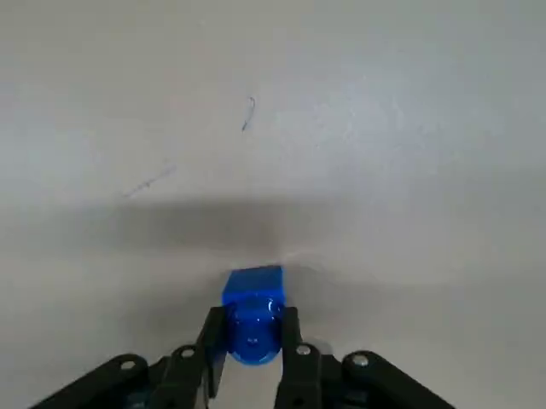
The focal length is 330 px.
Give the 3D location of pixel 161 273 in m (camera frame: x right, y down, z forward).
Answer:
(-0.066, 0.040, 0.195)

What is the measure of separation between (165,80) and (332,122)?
95mm

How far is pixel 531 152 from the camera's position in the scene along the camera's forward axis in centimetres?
17.9

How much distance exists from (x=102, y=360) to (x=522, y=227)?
0.260 m

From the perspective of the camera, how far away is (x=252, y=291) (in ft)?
0.514

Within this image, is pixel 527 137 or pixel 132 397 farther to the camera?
pixel 527 137

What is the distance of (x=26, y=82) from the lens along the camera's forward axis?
7.28 inches

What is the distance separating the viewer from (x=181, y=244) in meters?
0.193

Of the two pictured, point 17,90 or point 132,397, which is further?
point 17,90

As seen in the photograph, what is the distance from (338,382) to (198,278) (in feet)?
0.380

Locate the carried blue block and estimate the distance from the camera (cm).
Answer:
[252,289], 16.0 cm

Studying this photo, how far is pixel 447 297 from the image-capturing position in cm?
19.0

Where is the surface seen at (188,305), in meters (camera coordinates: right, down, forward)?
(-0.052, 0.060, 0.197)

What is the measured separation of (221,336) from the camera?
0.431ft

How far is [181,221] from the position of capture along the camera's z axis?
0.191 meters

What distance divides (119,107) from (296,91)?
9.9 centimetres

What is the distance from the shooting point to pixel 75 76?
0.184 meters
